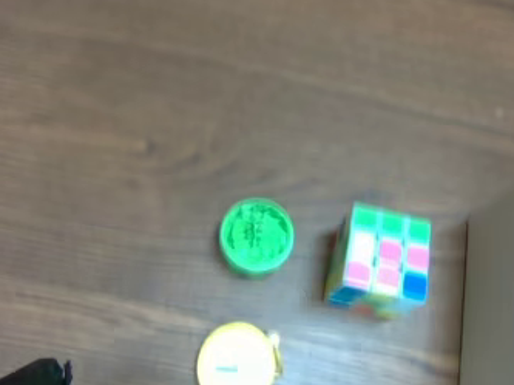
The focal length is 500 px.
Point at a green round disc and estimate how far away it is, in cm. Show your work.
Position in the image: (255, 229)
Edge pixels: (257, 198), (257, 274)
Apparent size = 274 - 198 = 76 px
Actual size ≈ 5.4 cm
Depth = focal length × actual size / apparent size = 500 × 5.4 / 76 = 35.5 cm
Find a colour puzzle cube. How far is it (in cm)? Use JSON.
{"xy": [378, 268], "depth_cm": 32.2}
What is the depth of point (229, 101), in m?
0.41
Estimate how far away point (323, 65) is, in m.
0.45
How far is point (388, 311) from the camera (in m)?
0.35
